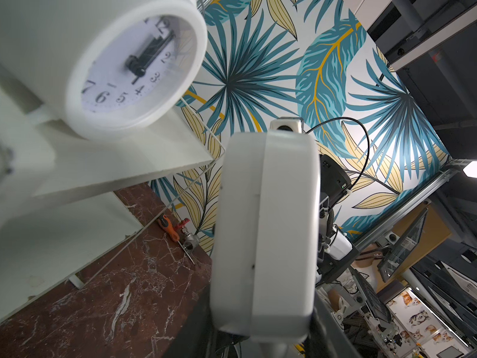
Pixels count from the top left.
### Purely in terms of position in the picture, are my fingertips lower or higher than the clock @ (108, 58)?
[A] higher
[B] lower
B

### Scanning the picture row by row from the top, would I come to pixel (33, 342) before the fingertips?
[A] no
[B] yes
A

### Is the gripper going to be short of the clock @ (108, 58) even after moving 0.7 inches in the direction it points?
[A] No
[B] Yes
B

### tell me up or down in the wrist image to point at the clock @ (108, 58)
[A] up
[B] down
A

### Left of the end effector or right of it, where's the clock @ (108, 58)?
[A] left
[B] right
A

